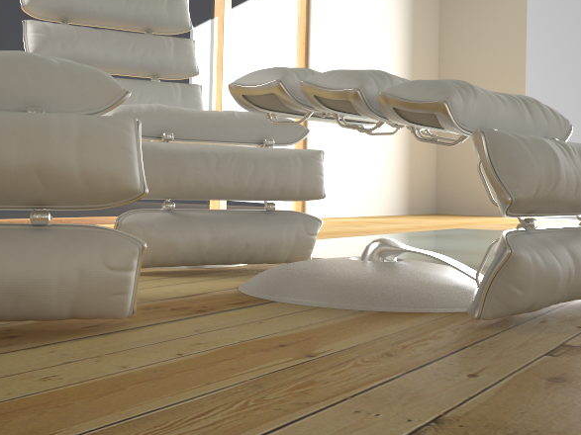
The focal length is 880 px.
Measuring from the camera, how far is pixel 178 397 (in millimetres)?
851

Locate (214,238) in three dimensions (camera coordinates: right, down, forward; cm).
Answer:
(-18, 5, 202)

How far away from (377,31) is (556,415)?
234 inches

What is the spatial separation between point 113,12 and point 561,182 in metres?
1.63

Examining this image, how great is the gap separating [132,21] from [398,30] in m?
4.52

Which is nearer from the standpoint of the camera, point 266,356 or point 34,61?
point 266,356

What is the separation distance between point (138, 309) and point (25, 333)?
0.28 metres

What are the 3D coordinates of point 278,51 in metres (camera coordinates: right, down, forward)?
(-0.08, -1.07, 5.61)

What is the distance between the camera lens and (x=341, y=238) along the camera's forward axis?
358 cm

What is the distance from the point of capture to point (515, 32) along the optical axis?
7334 mm

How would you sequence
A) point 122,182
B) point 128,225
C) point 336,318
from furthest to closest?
1. point 128,225
2. point 336,318
3. point 122,182

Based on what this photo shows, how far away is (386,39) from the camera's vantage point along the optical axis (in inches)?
264

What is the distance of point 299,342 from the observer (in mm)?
1178

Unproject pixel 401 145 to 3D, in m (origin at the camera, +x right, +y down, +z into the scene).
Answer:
(0.87, -0.57, 7.02)

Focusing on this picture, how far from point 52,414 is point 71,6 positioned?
1973 mm

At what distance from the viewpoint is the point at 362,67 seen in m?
6.36

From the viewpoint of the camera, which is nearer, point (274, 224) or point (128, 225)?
point (128, 225)

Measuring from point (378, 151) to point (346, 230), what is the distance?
97.9 inches

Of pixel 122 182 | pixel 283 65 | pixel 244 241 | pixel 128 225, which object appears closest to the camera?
pixel 122 182

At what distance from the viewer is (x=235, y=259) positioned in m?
2.09

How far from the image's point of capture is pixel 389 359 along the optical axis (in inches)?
42.8

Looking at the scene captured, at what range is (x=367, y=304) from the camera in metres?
1.52

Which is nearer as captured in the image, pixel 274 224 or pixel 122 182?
pixel 122 182
